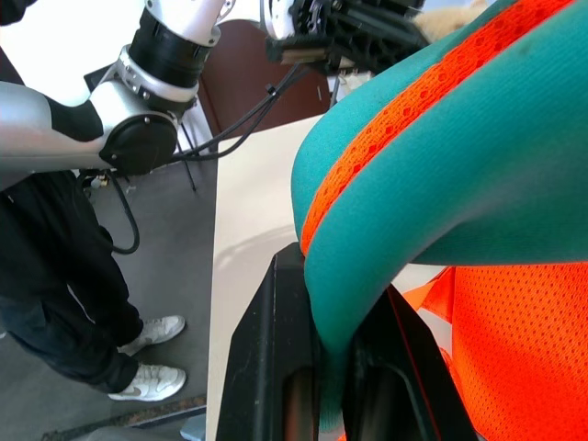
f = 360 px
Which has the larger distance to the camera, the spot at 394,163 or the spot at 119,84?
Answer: the spot at 119,84
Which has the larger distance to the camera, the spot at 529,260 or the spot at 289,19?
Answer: the spot at 289,19
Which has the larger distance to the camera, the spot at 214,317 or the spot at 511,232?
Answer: the spot at 214,317
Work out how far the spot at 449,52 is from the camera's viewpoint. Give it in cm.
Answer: 6.0 centimetres
